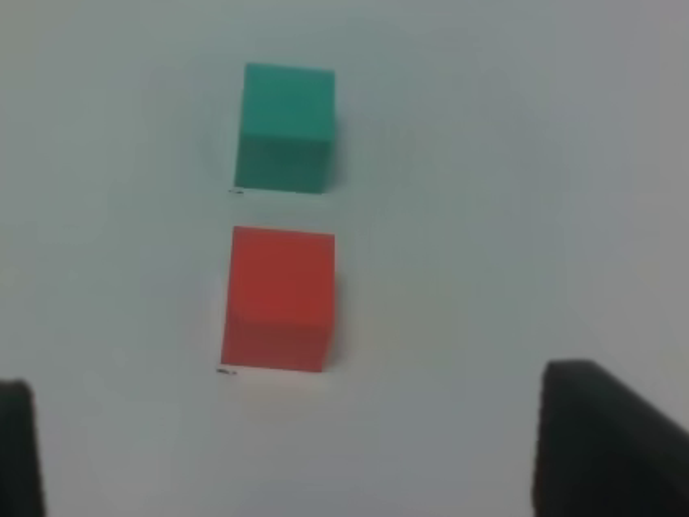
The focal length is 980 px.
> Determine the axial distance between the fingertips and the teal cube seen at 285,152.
29.3 centimetres
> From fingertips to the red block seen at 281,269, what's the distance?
25.3 centimetres
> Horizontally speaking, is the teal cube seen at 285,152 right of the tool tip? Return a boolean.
True
